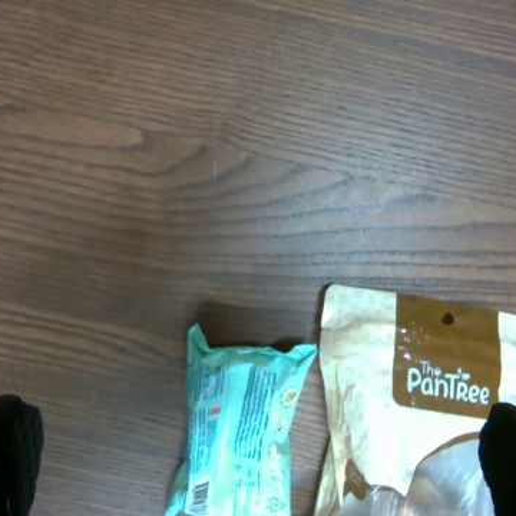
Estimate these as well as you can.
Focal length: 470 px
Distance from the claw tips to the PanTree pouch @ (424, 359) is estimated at 20.7 centimetres.
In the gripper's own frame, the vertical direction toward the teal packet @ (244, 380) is down.
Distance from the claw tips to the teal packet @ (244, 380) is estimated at 17.5 centimetres.
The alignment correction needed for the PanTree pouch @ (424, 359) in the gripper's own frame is 10.0 centimetres to the right and 10.1 centimetres down.
